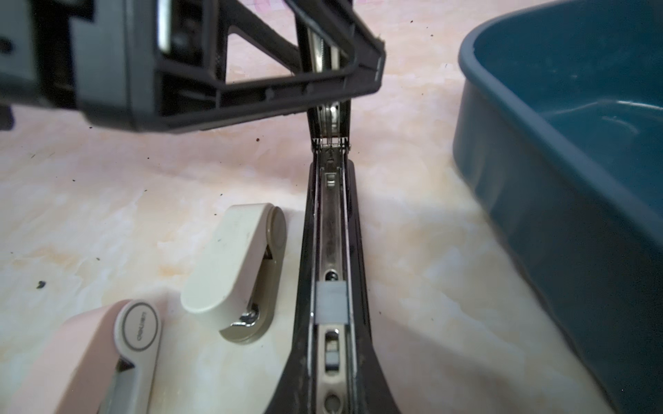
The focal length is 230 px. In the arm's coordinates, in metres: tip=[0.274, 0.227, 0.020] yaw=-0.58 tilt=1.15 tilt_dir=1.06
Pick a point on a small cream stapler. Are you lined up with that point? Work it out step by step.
Small cream stapler: at (231, 286)
Going straight down, the gripper lands at: (327, 339)
Error right in the image ~ -0.034 m
Error up in the image ~ 0.015 m
Image right, in the arm's axes = (cos(yaw), sin(yaw)) = (cos(-0.58), sin(-0.58)) = (0.836, -0.548)
Image up, in the arm's axes = (-sin(yaw), cos(yaw)) = (0.548, 0.836)
Move = error right * image right + error up * image up = -0.034 * (0.836, -0.548) + 0.015 * (0.548, 0.836) = (-0.020, 0.031) m
New position = tip + move = (0.274, 0.227) + (-0.020, 0.031) = (0.254, 0.258) m
Distance to move = sqrt((-0.020)**2 + 0.031**2) = 0.037 m
Lined up (within 0.02 m)? 0.037 >= 0.02, so no
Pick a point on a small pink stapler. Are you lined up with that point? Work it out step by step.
Small pink stapler: at (90, 374)
Going straight down, the gripper lands at: (327, 339)
Error right in the image ~ -0.089 m
Error up in the image ~ -0.010 m
Image right, in the arm's axes = (cos(yaw), sin(yaw)) = (cos(-0.58), sin(-0.58)) = (0.836, -0.548)
Image up, in the arm's axes = (-sin(yaw), cos(yaw)) = (0.548, 0.836)
Move = error right * image right + error up * image up = -0.089 * (0.836, -0.548) + (-0.010) * (0.548, 0.836) = (-0.080, 0.040) m
New position = tip + move = (0.274, 0.227) + (-0.080, 0.040) = (0.194, 0.267) m
Distance to move = sqrt((-0.080)**2 + 0.040**2) = 0.089 m
Lined up (within 0.02 m)? 0.089 >= 0.02, so no
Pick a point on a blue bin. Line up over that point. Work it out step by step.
Blue bin: at (558, 141)
Going straight down, the gripper lands at: (327, 339)
Error right in the image ~ 0.079 m
Error up in the image ~ 0.038 m
Image right, in the arm's axes = (cos(yaw), sin(yaw)) = (cos(-0.58), sin(-0.58)) = (0.836, -0.548)
Image up, in the arm's axes = (-sin(yaw), cos(yaw)) = (0.548, 0.836)
Move = error right * image right + error up * image up = 0.079 * (0.836, -0.548) + 0.038 * (0.548, 0.836) = (0.087, -0.012) m
New position = tip + move = (0.274, 0.227) + (0.087, -0.012) = (0.361, 0.215) m
Distance to move = sqrt(0.087**2 + (-0.012)**2) = 0.088 m
Lined up before the move (within 0.02 m)? 0.088 >= 0.02, so no
